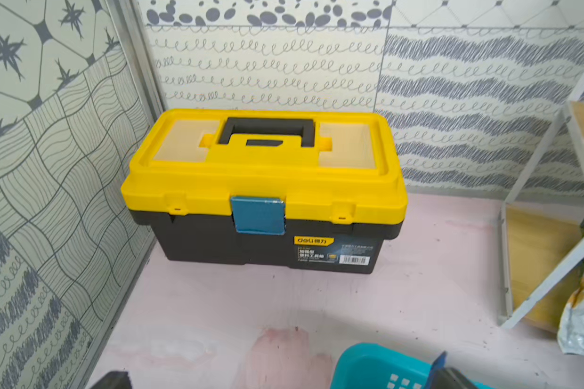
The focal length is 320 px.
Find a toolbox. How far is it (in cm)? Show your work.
Position in the image: (247, 187)
Edge pixels: (121, 187), (406, 194)
Span in the image = √((406 − 121)² + (194 − 187)²) = 285 px
Physical span ≈ 35.0 cm
Distance = focal length × physical span / span in the image = 320 × 35.0 / 285 = 39.3 cm
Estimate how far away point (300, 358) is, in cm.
40.6
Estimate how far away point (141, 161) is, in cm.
40.0
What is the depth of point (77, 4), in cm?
41.3
